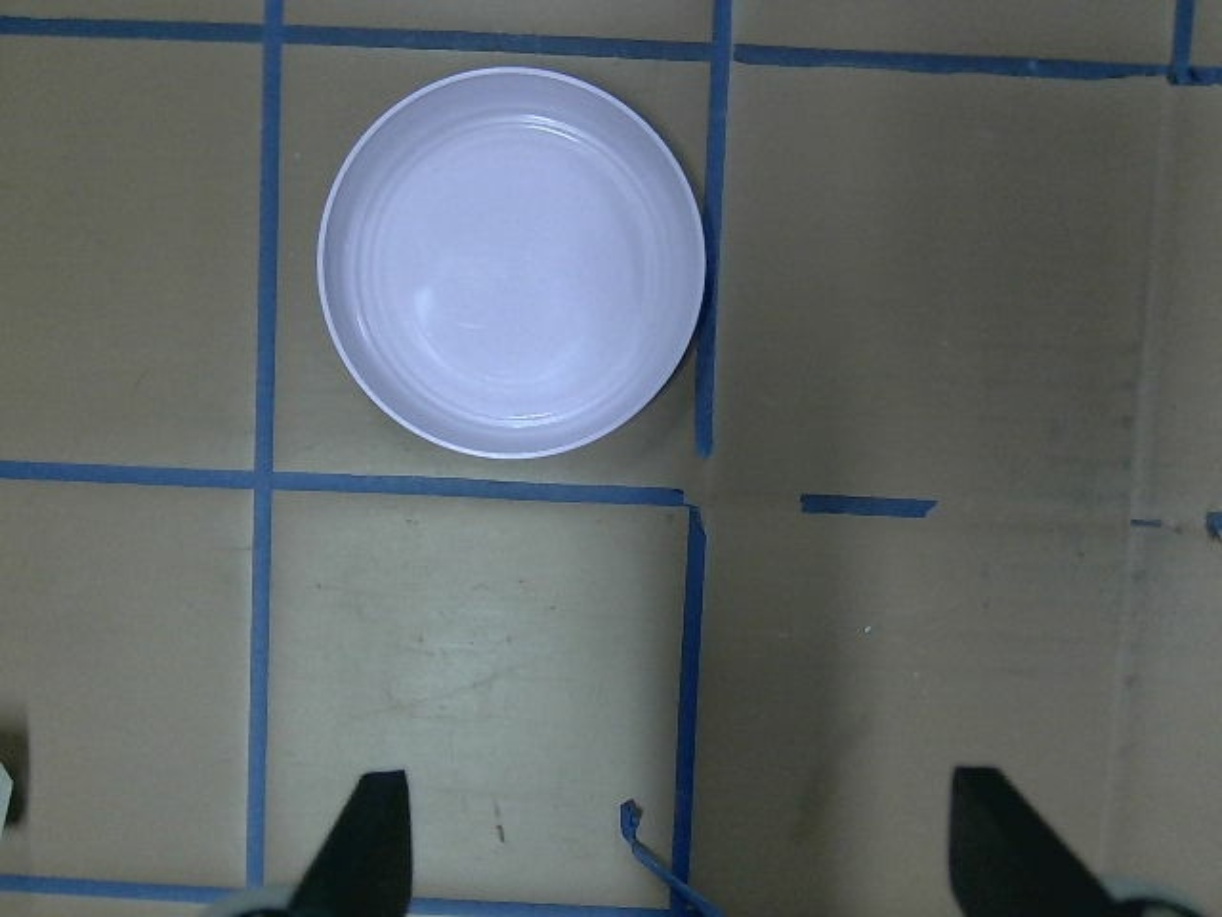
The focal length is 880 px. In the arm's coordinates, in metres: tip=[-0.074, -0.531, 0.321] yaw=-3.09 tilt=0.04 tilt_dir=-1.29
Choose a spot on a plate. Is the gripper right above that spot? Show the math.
Plate: pixel (510, 237)
Where the gripper would land: (645, 529)
Offset right in the picture: about -0.072 m
Offset up in the picture: about 0.158 m
Picture right, in the arm's axes = (cos(yaw), sin(yaw)) = (cos(-3.09), sin(-3.09)) = (-0.999, -0.052)
Picture up, in the arm's axes = (-sin(yaw), cos(yaw)) = (0.052, -0.999)
Move = offset right * picture right + offset up * picture up = -0.072 * (-0.999, -0.052) + 0.158 * (0.052, -0.999) = (0.080, -0.154) m
Goal = tip + move = (-0.074, -0.531) + (0.080, -0.154) = (0.006, -0.685) m
Length of the move = sqrt(0.080^2 + (-0.154)^2) = 0.174 m
Lined up (within 0.02 m)? 0.174 >= 0.02, so no
